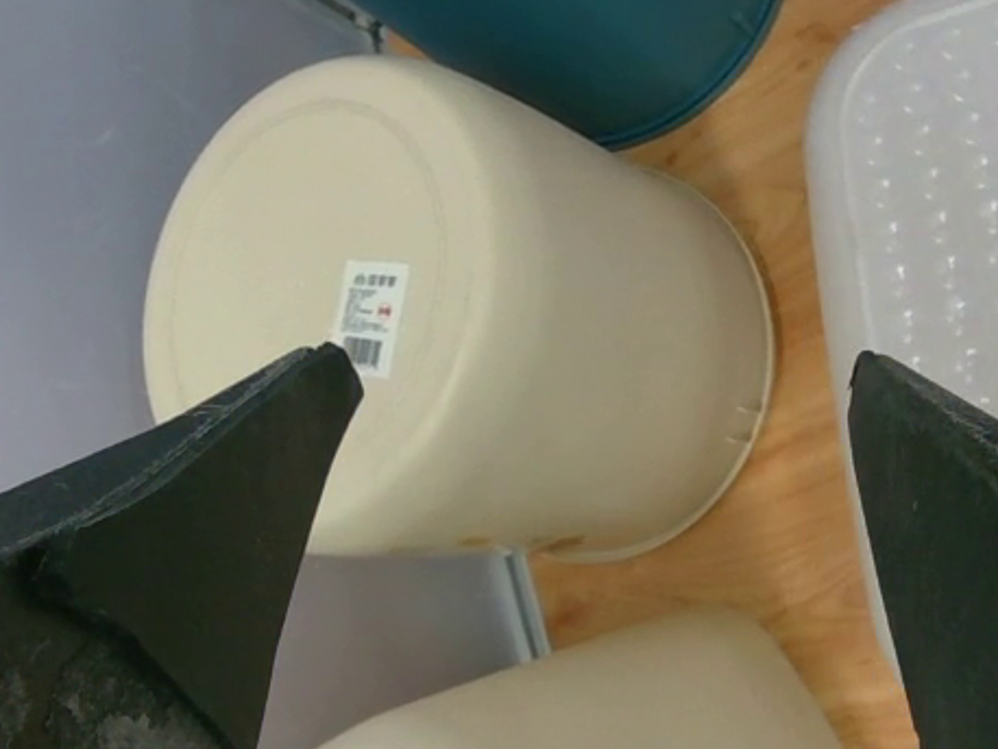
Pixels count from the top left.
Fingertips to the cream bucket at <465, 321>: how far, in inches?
7.2
